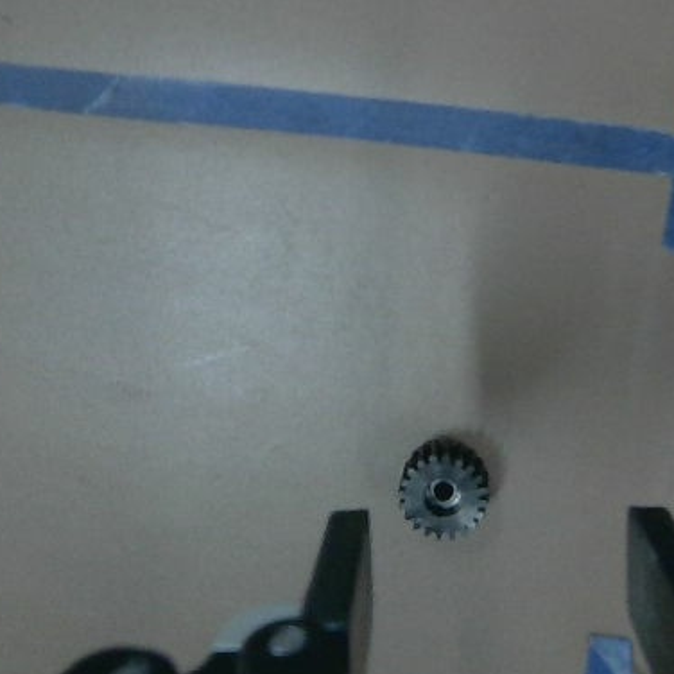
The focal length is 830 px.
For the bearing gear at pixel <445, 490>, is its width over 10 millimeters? Yes.
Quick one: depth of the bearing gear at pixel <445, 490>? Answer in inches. 8.0 inches.
